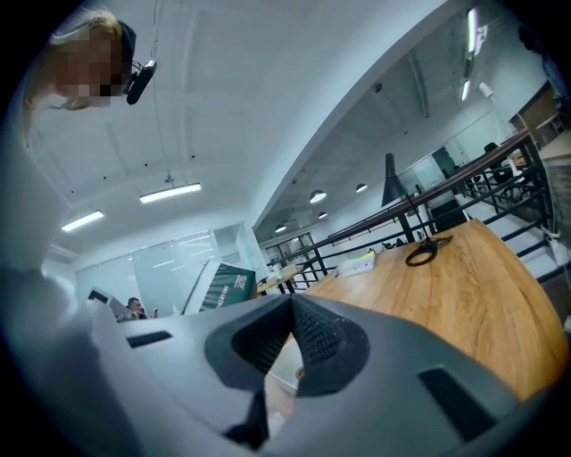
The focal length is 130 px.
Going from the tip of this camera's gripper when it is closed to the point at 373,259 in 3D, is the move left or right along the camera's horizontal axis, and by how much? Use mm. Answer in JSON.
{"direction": "right", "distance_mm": 541}

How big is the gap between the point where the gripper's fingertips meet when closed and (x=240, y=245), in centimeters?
374.5

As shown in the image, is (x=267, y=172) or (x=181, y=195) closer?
(x=267, y=172)

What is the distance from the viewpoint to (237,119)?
6.985 feet

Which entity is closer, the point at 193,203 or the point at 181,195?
the point at 181,195

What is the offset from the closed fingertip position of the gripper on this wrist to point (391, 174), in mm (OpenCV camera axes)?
(489, -299, 418)

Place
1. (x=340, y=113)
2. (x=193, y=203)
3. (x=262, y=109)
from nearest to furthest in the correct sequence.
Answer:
(x=340, y=113), (x=262, y=109), (x=193, y=203)

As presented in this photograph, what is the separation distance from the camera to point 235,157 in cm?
297.2

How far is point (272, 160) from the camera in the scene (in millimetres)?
2219

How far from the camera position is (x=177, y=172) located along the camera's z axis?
8.067 ft

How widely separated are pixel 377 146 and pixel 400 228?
374.5 cm

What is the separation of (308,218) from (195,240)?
16.794 feet

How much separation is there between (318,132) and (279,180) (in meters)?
1.004

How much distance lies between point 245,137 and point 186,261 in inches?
124.55

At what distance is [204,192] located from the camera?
3.286 m

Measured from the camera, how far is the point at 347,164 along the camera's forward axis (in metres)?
4.813

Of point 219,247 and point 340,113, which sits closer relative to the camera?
point 340,113

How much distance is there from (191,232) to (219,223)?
30.13 inches

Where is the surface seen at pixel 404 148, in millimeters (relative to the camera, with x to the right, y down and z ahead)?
(5062, -3416, 4332)

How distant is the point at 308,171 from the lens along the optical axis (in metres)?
4.372

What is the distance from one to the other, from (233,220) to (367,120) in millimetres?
4827

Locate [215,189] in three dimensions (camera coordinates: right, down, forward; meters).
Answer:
(-2.068, -1.036, 3.451)

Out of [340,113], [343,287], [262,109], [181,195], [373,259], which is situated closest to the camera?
[343,287]

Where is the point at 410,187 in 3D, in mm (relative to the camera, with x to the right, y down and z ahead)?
(5968, -1894, 5148)

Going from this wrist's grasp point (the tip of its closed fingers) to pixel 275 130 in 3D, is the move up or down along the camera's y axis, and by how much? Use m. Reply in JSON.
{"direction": "up", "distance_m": 1.624}

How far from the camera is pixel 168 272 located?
239.0cm

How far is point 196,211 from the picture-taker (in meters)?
3.166
